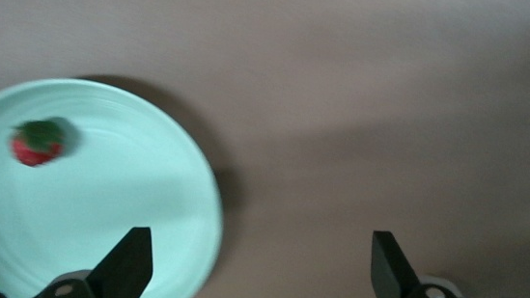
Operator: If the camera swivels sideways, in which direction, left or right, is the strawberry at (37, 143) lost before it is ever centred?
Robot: right
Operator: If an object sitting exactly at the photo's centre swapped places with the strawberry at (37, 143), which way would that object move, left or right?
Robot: left
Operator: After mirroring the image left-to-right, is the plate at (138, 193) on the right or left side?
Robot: right
